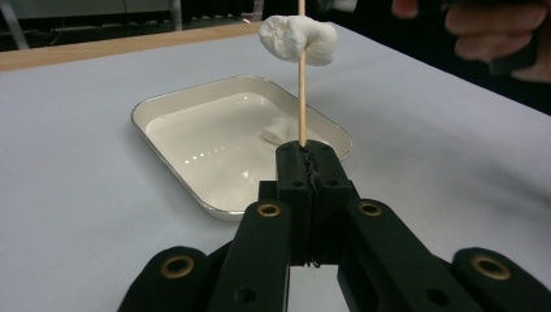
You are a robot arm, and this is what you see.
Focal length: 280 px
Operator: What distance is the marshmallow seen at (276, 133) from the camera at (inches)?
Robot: ~10.2 inches
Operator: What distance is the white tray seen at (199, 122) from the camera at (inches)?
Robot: ~10.3 inches
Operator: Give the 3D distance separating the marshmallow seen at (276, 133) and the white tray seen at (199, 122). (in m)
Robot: ~0.072 meters
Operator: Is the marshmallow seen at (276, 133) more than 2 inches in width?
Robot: Nope
